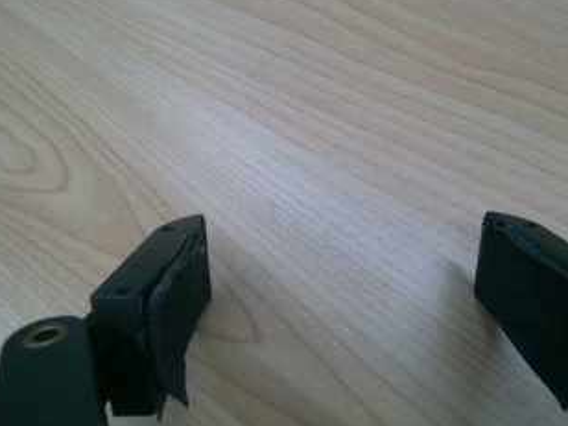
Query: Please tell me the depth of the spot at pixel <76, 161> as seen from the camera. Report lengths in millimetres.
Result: Approximately 133 mm.
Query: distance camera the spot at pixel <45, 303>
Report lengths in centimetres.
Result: The spot at pixel <45, 303> sits about 11.1 cm away.
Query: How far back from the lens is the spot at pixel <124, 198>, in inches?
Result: Looks like 4.9 in.
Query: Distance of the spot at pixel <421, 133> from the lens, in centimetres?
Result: 13.0 cm, roughly.
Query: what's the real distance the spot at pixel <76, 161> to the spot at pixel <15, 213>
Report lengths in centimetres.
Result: Looks like 2.3 cm.
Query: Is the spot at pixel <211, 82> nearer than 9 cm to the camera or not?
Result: no
